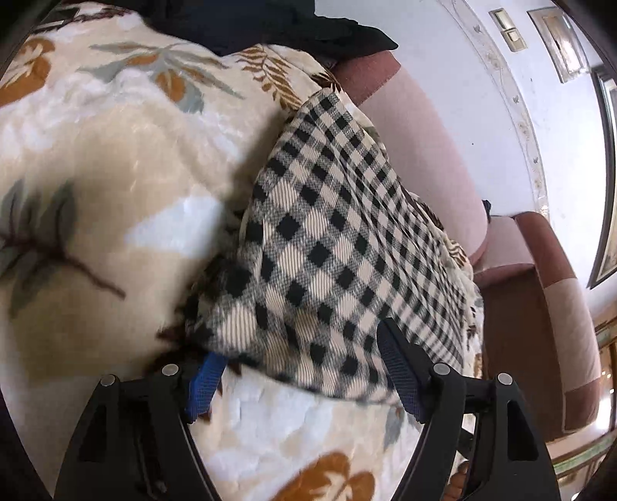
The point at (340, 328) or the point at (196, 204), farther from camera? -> the point at (340, 328)
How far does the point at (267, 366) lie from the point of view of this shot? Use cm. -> 10.3 cm
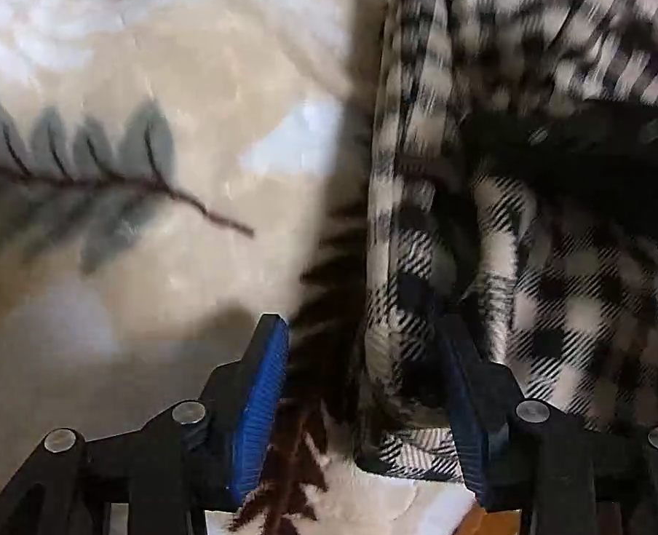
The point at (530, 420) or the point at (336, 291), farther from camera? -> the point at (336, 291)
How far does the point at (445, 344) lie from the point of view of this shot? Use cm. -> 10.7 cm
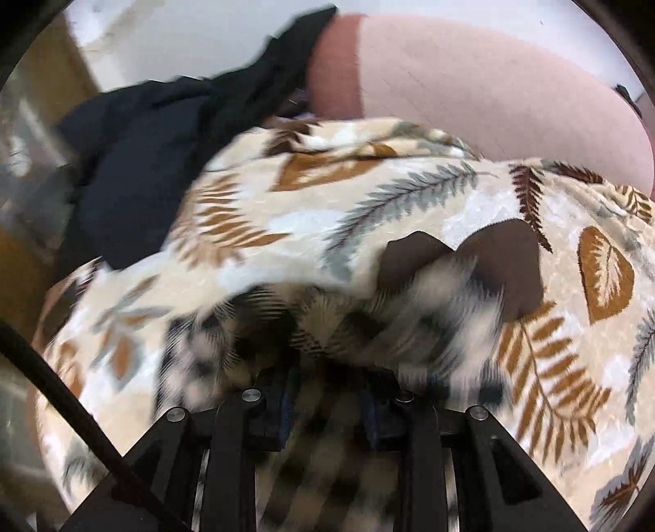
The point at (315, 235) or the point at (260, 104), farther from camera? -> the point at (260, 104)
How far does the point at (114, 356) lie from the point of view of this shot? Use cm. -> 19.1 cm
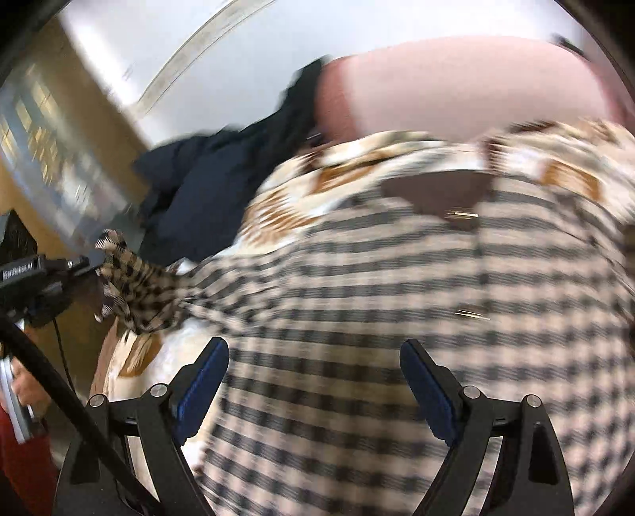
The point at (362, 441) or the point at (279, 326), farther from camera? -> the point at (279, 326)
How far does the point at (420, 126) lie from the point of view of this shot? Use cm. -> 35.9 cm
